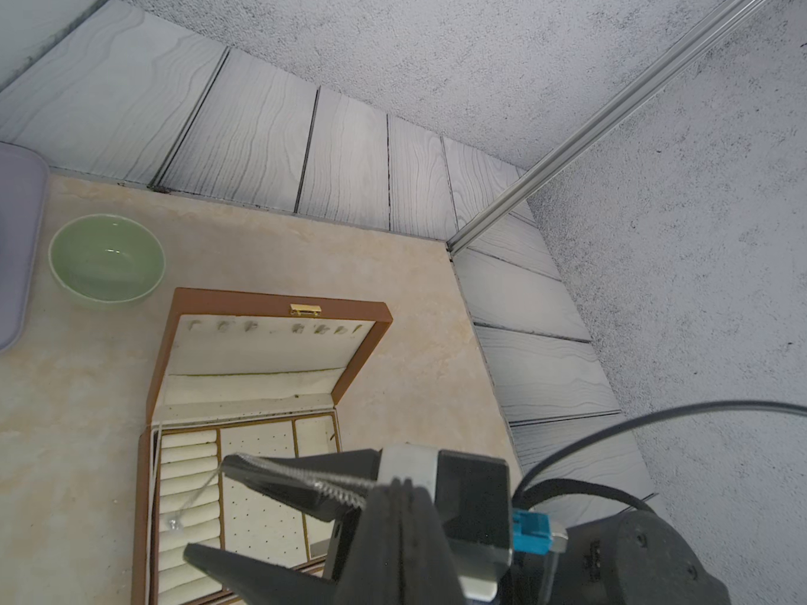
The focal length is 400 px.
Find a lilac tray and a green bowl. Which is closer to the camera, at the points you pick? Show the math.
Lilac tray: pixel (14, 265), depth ≈ 45.8 cm
Green bowl: pixel (107, 257), depth ≈ 50.5 cm
Comparison: 45.8 < 50.5
Answer: lilac tray
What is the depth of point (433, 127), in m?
0.71
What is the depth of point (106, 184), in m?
0.56
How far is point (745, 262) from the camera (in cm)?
60.2
